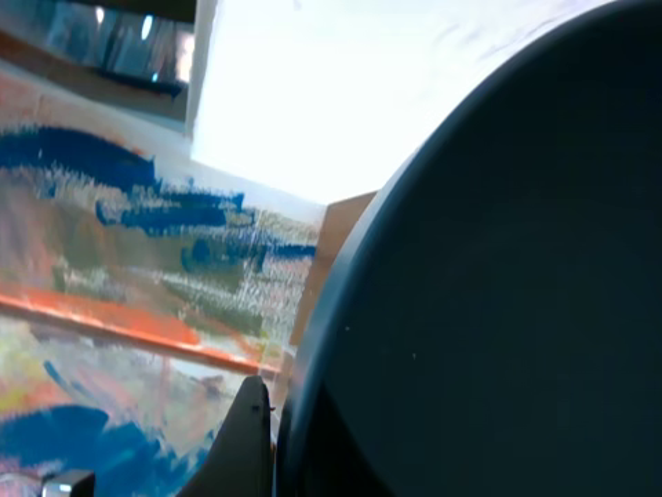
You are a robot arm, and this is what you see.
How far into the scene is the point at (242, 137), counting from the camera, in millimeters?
~770 millimeters

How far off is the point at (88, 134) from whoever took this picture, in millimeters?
~921 millimeters

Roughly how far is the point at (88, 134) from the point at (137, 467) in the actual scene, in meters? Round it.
~0.75 meters

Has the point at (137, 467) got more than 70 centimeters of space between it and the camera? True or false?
true

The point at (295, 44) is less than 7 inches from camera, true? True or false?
false

